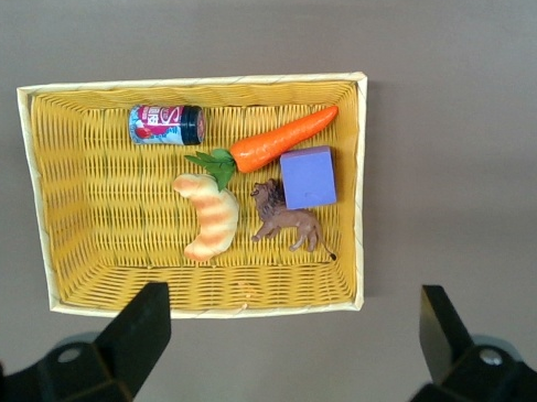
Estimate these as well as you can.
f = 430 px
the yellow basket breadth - 15.2 inches
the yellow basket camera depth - 22.3 inches
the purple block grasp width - 2.3 inches
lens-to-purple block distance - 19.5 inches
